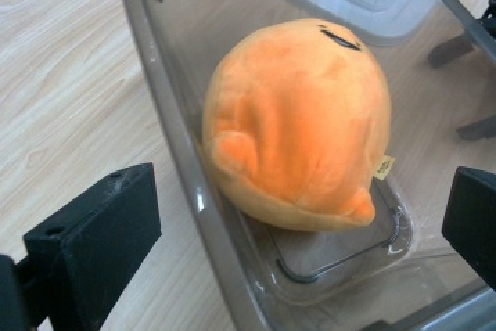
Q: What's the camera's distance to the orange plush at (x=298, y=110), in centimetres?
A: 15.6 cm
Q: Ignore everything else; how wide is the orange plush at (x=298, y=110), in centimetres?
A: 11.1 cm
